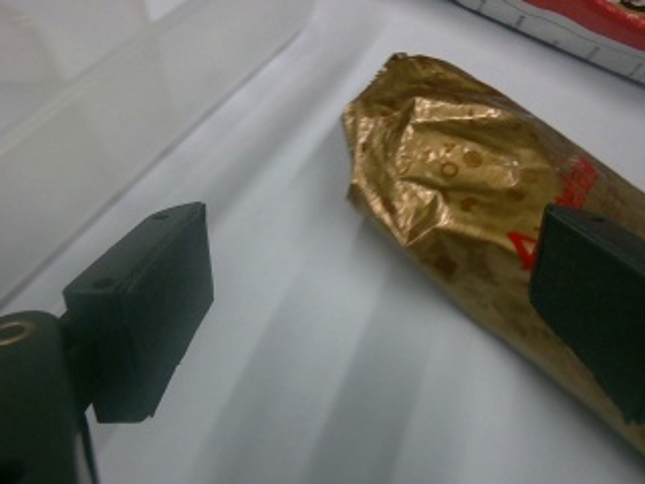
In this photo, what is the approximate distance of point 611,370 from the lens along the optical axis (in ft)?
0.251

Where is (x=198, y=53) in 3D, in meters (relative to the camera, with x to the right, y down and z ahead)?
(-0.039, -0.060, 0.141)

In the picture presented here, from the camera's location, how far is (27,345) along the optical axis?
6.5cm

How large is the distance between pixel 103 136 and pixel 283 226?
0.198ft

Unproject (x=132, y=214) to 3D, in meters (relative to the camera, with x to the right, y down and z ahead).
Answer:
(-0.062, -0.009, 0.146)

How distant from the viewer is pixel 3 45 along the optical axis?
182mm

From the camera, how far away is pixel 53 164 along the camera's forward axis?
0.112 metres

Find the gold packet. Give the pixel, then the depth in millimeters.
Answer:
(480, 190), 135 millimeters

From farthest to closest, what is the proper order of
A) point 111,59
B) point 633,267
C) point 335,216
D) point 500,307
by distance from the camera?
1. point 335,216
2. point 500,307
3. point 111,59
4. point 633,267

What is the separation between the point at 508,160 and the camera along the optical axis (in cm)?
13.8

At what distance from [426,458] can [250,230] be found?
0.088 meters

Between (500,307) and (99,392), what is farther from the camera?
(500,307)

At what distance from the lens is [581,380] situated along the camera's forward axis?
124mm

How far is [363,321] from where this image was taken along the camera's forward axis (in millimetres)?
139

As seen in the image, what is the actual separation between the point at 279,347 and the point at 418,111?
0.292 ft

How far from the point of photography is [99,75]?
0.109 metres

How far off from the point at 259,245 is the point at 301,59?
9.8 centimetres

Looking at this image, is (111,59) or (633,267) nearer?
(633,267)
